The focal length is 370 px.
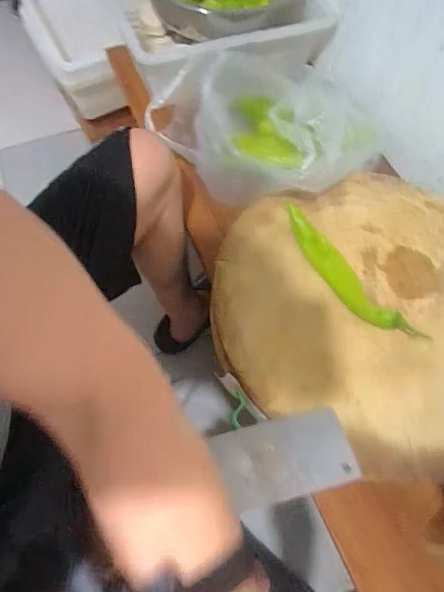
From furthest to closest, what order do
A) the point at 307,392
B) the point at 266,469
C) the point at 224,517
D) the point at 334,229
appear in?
the point at 334,229, the point at 307,392, the point at 266,469, the point at 224,517

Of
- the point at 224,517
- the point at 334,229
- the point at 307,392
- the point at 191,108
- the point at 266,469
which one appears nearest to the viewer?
the point at 224,517

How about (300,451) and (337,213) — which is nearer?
(300,451)

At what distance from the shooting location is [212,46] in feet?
2.22

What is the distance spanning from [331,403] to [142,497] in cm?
31.8

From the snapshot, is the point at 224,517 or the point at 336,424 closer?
the point at 224,517

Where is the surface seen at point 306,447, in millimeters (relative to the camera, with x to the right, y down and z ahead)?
(97, 177, 435)

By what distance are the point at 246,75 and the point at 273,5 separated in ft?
0.67

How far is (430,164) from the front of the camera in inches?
27.43

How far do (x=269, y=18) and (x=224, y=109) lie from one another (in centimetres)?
21.7

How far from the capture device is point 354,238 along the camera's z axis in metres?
0.59

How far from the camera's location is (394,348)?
1.697 ft

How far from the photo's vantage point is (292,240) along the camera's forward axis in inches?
22.23

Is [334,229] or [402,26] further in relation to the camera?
[402,26]

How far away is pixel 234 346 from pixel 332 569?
50.1 cm

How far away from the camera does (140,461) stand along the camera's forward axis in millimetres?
214

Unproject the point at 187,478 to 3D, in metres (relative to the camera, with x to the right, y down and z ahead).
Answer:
(-0.021, 0.108, 0.215)

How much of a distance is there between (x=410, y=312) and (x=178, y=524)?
0.46 m

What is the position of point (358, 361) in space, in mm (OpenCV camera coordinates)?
(177, 88, 503)

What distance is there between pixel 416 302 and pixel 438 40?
1.381 feet

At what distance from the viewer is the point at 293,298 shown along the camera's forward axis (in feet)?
1.77

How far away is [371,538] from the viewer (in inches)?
18.39

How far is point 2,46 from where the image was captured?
1204 millimetres
